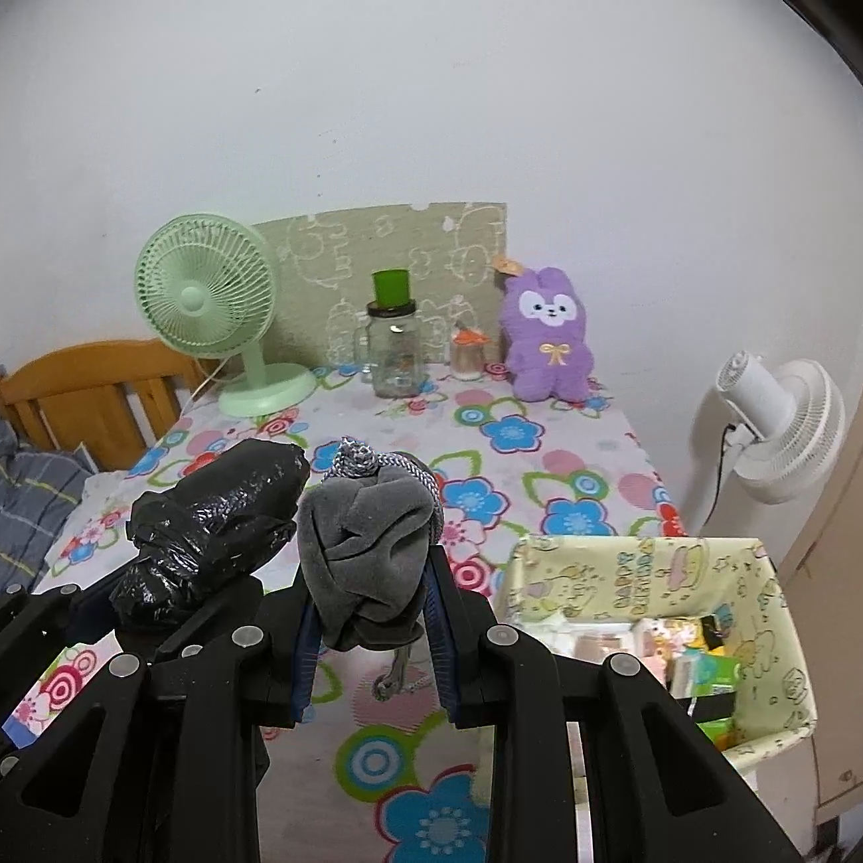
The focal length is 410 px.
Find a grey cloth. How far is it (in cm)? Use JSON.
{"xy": [362, 528], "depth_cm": 9.0}
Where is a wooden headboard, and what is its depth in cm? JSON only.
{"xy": [68, 399], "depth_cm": 86.5}
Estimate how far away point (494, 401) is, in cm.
56.7
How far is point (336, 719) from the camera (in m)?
0.24
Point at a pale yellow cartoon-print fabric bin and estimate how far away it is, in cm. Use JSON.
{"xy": [606, 579], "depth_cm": 22.6}
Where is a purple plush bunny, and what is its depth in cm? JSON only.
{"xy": [543, 316], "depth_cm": 53.1}
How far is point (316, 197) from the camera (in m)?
0.57
